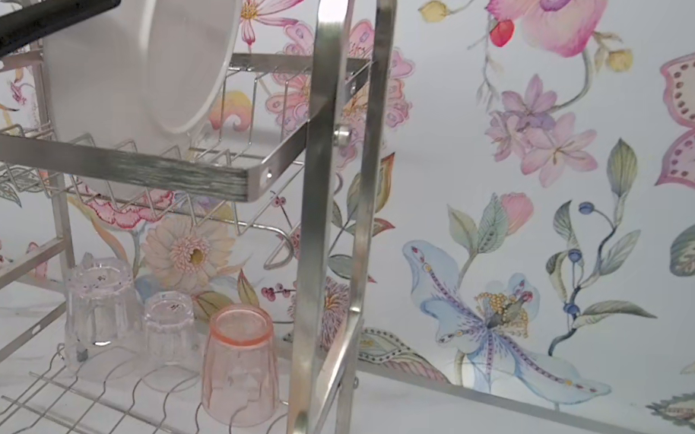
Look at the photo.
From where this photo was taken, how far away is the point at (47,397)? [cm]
The camera is 48.0 cm from the point at (47,397).
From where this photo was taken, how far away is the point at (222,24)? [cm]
The camera is 30.5 cm from the point at (222,24).
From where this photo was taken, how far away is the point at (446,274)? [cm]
The camera is 63.2 cm from the point at (446,274).
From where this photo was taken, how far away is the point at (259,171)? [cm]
The camera is 17.5 cm from the point at (259,171).
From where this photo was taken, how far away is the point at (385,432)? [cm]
The camera is 53.6 cm from the point at (385,432).
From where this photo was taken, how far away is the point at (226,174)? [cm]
The camera is 17.0 cm from the point at (226,174).
